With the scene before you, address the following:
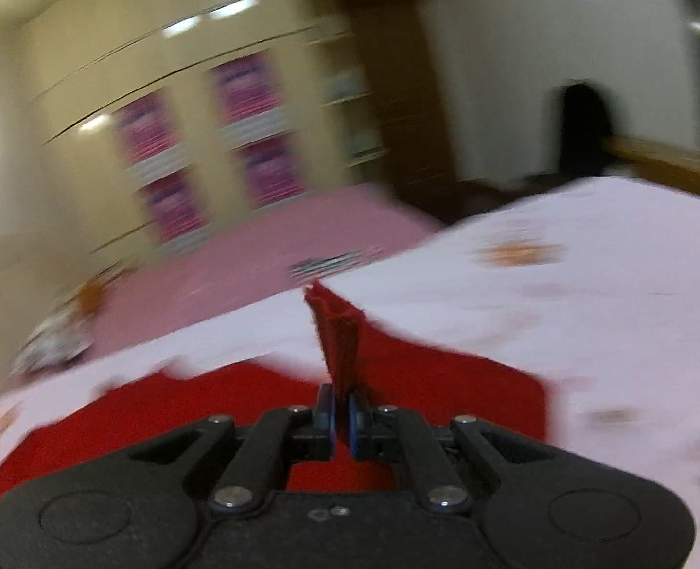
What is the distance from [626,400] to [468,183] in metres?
3.49

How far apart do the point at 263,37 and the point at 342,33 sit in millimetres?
810

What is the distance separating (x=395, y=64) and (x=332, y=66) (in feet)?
1.86

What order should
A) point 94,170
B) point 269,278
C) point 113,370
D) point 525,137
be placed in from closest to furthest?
point 113,370 → point 269,278 → point 94,170 → point 525,137

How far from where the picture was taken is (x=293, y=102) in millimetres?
2294

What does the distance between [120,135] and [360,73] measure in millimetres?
1943

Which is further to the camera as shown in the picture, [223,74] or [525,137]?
[525,137]

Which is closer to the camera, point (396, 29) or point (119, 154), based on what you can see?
point (119, 154)

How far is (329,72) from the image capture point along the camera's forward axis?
8.502 feet

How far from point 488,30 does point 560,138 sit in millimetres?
1116

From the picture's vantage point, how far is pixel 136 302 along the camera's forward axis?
1.54 metres

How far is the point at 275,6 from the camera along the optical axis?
1945 mm

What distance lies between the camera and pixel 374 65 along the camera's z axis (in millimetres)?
2686

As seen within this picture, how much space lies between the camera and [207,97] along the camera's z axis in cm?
211.1

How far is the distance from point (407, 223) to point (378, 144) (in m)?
2.00

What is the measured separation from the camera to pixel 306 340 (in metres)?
0.36

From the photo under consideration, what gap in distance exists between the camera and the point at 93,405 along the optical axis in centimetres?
33.8

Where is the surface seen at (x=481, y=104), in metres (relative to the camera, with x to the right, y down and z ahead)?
(1.138, -1.583, 2.739)

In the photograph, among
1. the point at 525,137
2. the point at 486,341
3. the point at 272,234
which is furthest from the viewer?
the point at 525,137

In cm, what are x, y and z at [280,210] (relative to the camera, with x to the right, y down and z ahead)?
(-39.8, -42.8, 203.2)

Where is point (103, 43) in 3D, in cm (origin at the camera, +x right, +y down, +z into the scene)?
(-171.3, -175.0, 168.1)

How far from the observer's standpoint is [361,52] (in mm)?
2612
